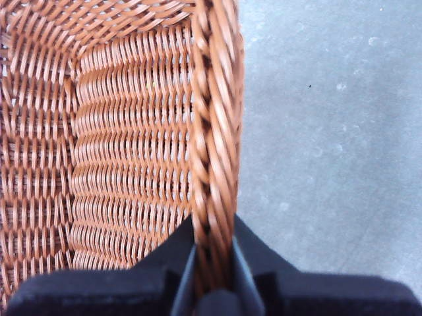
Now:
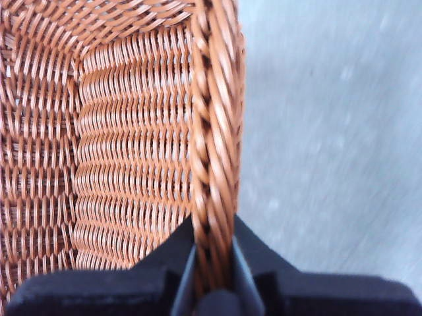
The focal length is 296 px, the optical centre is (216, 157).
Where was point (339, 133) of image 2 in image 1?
[338, 139]
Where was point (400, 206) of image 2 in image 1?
[397, 201]
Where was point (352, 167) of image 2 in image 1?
[352, 169]
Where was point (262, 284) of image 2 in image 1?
on the gripper
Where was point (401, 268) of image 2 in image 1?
[401, 257]
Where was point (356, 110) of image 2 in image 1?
[352, 118]
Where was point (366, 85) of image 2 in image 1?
[360, 96]
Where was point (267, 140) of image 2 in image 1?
[274, 148]
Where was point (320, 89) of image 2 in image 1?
[318, 100]
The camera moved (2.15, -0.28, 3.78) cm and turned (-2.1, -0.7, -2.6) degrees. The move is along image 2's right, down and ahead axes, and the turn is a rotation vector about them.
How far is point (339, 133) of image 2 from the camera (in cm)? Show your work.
Same point in image 1: (338, 139)
Lens distortion: small
Without the rotation = (338, 139) rotated by (2.1, 0.7, 2.6) degrees = (344, 134)
Shift in x = 344 - 339 = 5 px, too small to triangulate
Depth ≈ 34.8 cm
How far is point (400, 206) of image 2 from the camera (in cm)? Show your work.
Same point in image 1: (397, 201)
Lens distortion: small
Without the rotation = (397, 201) rotated by (2.1, 0.7, 2.6) degrees = (399, 199)
Shift in y = 199 - 206 = -7 px, too small to triangulate
Depth ≈ 31.2 cm
